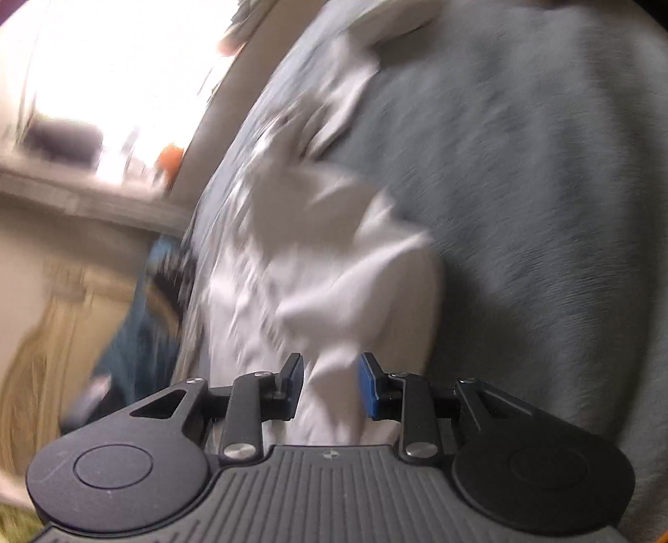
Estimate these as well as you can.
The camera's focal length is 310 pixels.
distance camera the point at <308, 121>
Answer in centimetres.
33.9 centimetres.
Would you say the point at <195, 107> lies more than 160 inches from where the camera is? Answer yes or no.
No.
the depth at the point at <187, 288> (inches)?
30.8 inches.
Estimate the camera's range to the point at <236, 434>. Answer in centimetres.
6.2 centimetres.
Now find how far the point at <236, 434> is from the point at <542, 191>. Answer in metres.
0.157 metres.
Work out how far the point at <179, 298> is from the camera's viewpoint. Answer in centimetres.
80.5 centimetres.
